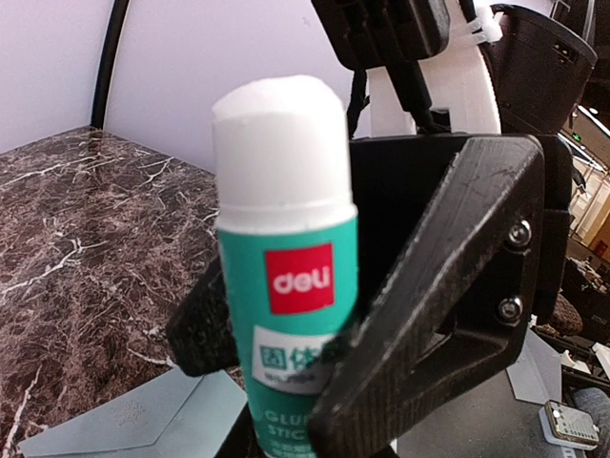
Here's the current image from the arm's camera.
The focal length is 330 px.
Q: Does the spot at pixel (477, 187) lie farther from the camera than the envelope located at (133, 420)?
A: No
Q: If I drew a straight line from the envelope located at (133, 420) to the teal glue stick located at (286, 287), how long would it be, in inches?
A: 11
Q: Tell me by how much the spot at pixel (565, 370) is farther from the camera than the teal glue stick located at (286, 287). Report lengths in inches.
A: 16
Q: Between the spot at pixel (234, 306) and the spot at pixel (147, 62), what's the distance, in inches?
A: 35
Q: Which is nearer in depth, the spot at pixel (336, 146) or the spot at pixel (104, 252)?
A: spot at pixel (336, 146)
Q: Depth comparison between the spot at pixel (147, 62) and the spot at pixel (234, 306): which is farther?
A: spot at pixel (147, 62)
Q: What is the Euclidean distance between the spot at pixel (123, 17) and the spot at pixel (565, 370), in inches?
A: 53
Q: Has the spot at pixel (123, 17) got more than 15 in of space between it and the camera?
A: Yes
